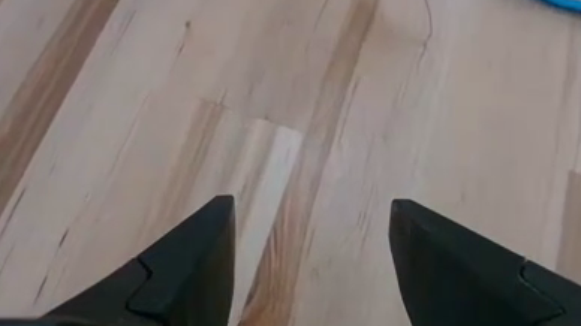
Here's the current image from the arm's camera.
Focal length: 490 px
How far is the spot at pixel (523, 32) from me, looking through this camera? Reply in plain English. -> The spot at pixel (523, 32) appears at a camera distance of 19.6 cm.
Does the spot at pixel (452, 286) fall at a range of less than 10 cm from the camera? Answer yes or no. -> Yes
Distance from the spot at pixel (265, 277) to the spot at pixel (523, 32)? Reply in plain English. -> The straight-line distance between the spot at pixel (523, 32) and the spot at pixel (265, 277) is 14.1 cm.
